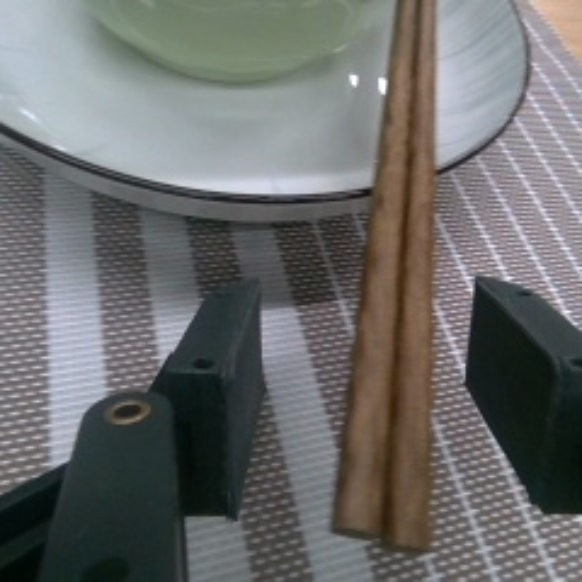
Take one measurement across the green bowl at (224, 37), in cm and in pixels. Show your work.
Actual span ≈ 6.4 cm
Opposite edges: (122, 41), (355, 41)
Span in pixels = 355 − 122 = 233 px
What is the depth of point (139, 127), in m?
0.143
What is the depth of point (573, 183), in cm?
18.0
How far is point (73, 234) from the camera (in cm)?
13.1
